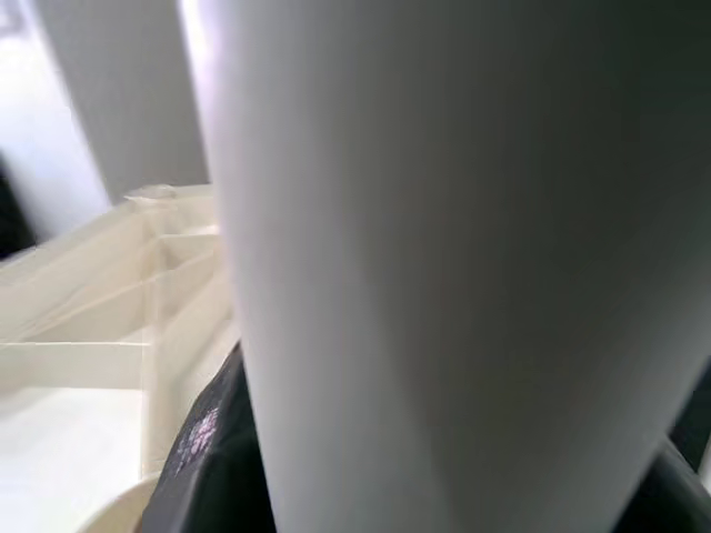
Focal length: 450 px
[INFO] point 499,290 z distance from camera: 0.04 metres
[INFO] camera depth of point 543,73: 0.04 metres
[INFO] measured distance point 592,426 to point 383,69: 0.05 metres
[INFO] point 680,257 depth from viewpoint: 0.04 metres
